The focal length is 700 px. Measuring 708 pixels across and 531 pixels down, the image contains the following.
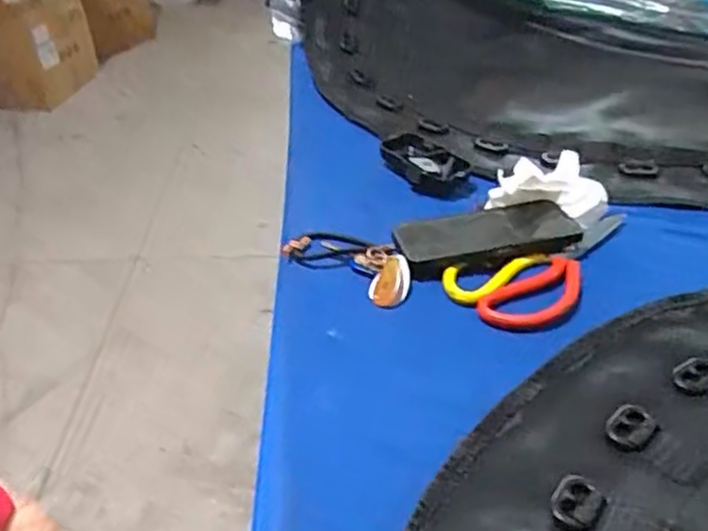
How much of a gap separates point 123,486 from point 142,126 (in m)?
0.936

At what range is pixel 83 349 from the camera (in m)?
1.674

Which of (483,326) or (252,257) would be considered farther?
(252,257)

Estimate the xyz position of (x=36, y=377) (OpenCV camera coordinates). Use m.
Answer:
(-0.707, 0.248, 1.560)

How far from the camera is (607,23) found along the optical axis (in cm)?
109.0

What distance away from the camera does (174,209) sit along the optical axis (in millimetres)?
1843

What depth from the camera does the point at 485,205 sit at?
704 millimetres

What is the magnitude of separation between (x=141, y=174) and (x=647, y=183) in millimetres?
1393

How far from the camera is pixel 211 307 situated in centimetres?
173.7

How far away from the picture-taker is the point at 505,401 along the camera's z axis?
50.4cm

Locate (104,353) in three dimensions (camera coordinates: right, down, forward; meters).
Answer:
(-0.595, 0.211, 1.675)

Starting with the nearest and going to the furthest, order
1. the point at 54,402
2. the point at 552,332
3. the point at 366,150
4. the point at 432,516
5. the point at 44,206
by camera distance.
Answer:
the point at 432,516 < the point at 552,332 < the point at 366,150 < the point at 54,402 < the point at 44,206

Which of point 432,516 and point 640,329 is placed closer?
point 432,516

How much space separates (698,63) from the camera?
101.7cm

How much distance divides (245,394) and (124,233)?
2.132ft

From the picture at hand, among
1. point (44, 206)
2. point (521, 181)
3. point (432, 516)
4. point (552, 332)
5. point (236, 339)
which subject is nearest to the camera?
point (432, 516)

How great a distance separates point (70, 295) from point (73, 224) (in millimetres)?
200

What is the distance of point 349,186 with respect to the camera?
3.429 feet

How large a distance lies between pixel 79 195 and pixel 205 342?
54.5cm

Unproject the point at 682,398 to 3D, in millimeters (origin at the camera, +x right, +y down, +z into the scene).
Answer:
(235, 95, 501)

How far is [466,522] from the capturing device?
0.408m

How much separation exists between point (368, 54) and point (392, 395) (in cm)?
67.1

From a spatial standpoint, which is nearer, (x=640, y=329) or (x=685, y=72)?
(x=640, y=329)
